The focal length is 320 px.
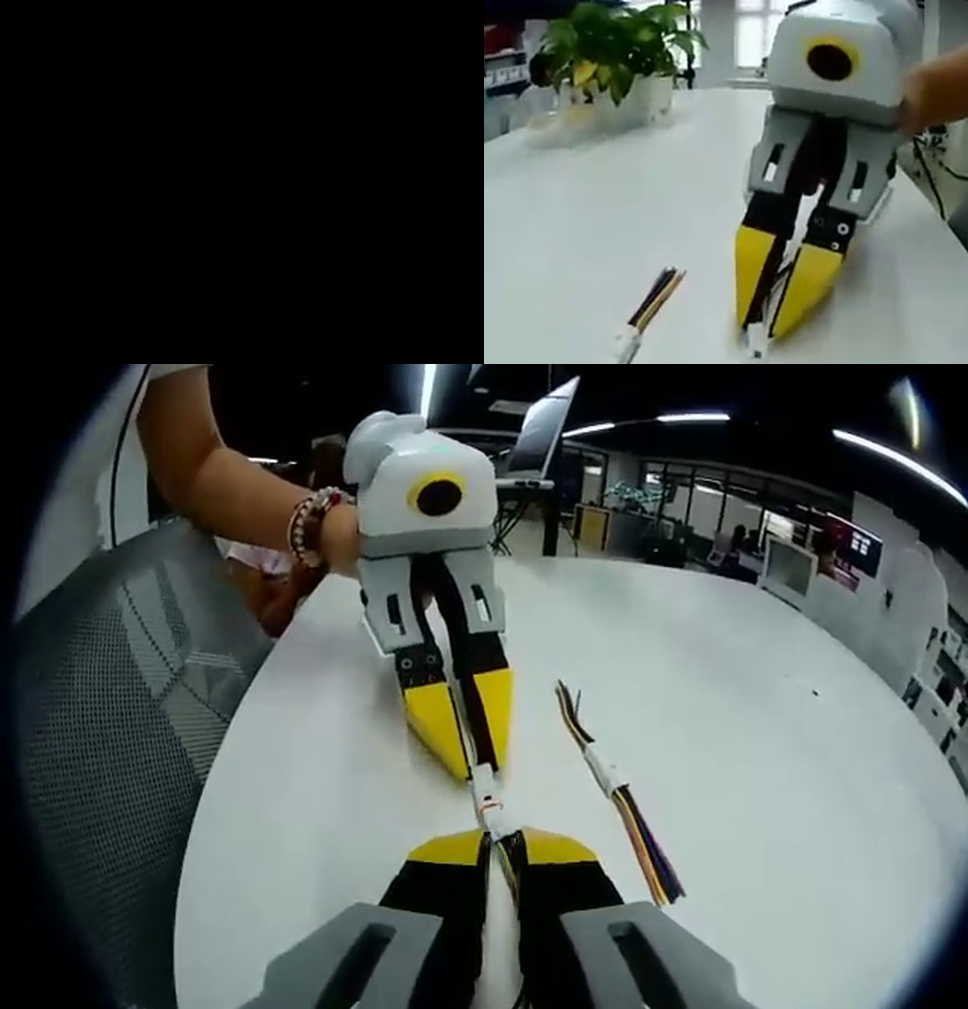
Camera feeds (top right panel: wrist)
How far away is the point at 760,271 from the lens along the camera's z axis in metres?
0.15

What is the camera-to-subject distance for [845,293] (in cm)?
18.0

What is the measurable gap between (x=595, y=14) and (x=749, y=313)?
0.68 m

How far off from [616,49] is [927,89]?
580mm

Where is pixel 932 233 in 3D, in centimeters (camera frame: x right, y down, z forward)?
(19.2, 4.0, 25.0)

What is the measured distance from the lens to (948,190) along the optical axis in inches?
92.27

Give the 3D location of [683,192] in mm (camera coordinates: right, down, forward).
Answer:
(-45, 11, 338)

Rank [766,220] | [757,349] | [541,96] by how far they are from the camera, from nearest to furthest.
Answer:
[757,349], [766,220], [541,96]

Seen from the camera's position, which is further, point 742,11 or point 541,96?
point 742,11

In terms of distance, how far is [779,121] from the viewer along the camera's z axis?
0.19m

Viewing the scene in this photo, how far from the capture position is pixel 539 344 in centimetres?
14.0

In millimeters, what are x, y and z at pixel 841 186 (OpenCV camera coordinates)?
(61, 1, 160)

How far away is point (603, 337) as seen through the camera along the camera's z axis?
0.15 m

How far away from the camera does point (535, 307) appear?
0.17 meters

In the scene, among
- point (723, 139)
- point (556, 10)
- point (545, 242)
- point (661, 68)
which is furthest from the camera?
point (556, 10)

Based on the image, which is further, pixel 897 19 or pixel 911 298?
pixel 911 298

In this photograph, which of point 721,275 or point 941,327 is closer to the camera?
point 941,327

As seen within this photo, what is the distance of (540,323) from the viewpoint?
0.513ft

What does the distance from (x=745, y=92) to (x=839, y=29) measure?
1.43m

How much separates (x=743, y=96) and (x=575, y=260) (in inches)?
46.41

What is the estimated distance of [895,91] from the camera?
0.15 metres

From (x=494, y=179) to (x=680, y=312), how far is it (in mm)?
490

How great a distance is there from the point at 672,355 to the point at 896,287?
14.8 cm
